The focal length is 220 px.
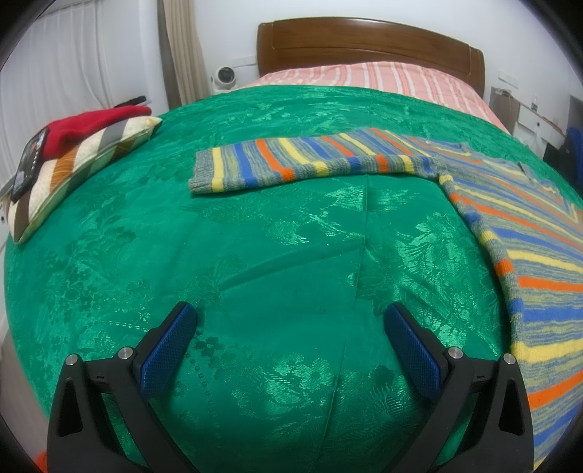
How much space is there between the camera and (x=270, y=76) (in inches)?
52.89

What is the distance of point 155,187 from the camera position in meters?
0.19

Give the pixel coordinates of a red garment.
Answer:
(87, 121)

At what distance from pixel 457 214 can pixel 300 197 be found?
0.13 m

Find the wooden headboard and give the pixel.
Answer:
(367, 40)

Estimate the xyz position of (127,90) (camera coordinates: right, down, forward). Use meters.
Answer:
(-1.538, -1.443, 1.344)

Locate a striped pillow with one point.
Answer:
(73, 163)

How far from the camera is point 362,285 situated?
0.10 m

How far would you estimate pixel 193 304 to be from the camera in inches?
3.97

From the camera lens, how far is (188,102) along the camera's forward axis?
1672 mm

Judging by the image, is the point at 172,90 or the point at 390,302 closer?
the point at 390,302

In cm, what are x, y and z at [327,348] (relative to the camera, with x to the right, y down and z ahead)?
(1.6, 4.4, 8.4)

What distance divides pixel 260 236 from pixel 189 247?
45mm

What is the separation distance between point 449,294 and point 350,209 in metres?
0.09

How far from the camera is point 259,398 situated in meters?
0.07

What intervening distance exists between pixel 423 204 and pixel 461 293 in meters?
0.08

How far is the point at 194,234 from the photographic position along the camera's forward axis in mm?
137

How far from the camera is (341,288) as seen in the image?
0.10 m

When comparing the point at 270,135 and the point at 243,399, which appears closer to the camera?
the point at 243,399

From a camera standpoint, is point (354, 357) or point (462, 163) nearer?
point (354, 357)
